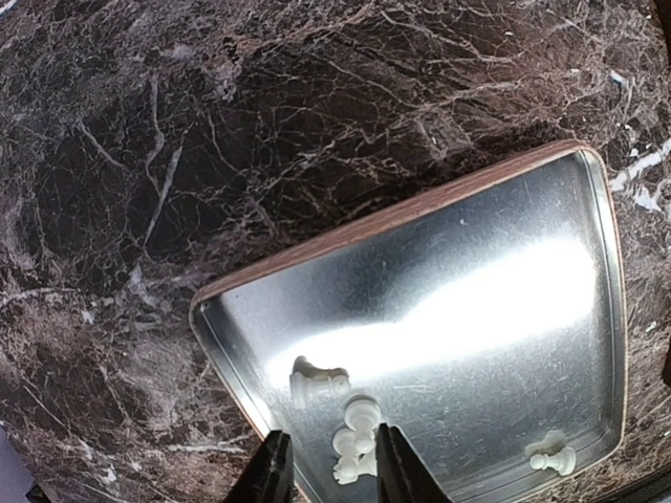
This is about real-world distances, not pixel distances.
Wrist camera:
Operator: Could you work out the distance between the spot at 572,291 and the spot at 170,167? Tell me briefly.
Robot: About 17.5 centimetres.
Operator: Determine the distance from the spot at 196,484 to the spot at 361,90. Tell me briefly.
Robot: approx 22.4 centimetres
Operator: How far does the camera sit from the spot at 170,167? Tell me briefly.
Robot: It's about 13.3 centimetres away.
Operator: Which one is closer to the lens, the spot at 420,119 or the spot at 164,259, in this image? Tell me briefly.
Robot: I'd say the spot at 420,119.
